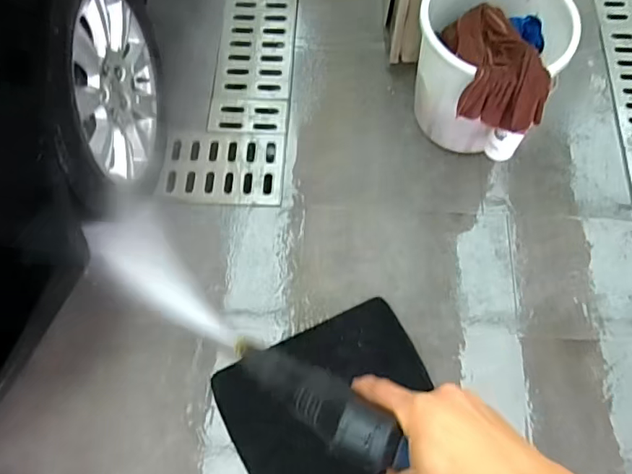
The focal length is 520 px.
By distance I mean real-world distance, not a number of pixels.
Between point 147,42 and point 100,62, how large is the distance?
0.266m

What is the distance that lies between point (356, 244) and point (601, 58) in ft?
3.542

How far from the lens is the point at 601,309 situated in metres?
1.453

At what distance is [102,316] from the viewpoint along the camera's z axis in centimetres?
137.9

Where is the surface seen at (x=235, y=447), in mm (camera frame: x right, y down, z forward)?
(-199, 522, 1293)

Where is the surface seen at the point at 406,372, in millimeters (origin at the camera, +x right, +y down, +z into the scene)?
(235, 352, 1332)

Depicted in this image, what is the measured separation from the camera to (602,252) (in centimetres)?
144.4

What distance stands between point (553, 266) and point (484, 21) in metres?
0.713

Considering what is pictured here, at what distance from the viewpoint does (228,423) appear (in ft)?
4.261

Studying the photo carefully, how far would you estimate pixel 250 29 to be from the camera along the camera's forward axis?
181.1 centimetres

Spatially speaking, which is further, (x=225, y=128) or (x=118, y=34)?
(x=225, y=128)

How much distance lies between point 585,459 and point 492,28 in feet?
3.863

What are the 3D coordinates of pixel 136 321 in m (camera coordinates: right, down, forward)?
(-0.465, 0.220, 1.377)

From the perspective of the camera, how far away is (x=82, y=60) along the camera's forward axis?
3.906 feet

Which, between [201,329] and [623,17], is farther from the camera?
[623,17]

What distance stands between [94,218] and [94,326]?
0.994 ft

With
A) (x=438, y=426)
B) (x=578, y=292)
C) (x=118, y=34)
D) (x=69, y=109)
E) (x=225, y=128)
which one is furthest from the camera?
(x=225, y=128)

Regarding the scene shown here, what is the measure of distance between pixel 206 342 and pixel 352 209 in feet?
1.854

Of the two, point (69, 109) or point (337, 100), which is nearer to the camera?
point (69, 109)

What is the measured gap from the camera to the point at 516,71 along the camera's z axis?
1.174m

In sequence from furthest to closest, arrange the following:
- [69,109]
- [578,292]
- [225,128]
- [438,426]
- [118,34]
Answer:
[225,128]
[578,292]
[118,34]
[69,109]
[438,426]

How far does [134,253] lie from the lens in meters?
1.343

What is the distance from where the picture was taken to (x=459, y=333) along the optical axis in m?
1.416
